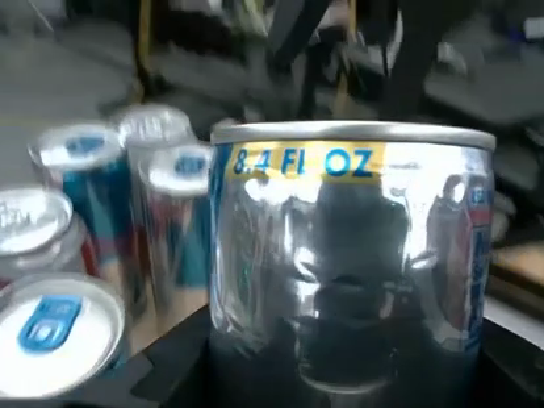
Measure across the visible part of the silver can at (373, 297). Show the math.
Physical span ≈ 4.7 cm
Endpoints: (210, 297), (482, 297)
Span in pixels = 482 - 210 = 272 px
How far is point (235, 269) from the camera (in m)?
0.070
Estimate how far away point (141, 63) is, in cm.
312.3
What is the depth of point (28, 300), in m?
0.153
